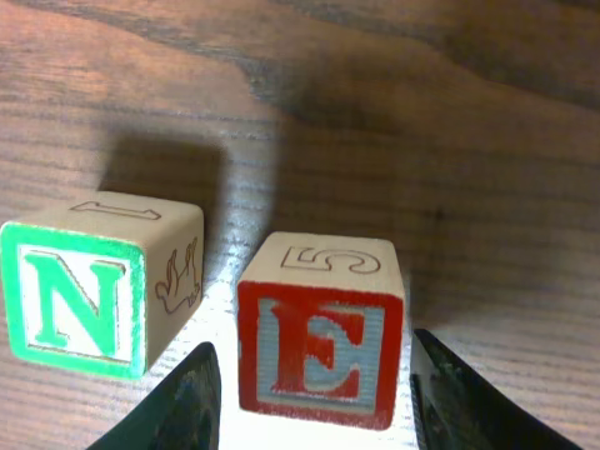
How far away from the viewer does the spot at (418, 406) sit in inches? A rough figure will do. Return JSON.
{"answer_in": 3}

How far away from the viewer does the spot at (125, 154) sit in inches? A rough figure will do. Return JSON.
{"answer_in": 4}

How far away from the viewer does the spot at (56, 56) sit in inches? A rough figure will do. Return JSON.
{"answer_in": 4}

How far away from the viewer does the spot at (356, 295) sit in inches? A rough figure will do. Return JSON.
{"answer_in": 3}

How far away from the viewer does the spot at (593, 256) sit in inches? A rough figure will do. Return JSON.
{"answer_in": 4}

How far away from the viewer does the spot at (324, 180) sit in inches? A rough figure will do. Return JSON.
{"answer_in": 4}

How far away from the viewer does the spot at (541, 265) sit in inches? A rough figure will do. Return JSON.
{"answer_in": 4}

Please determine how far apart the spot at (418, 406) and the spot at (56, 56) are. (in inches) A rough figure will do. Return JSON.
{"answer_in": 5}

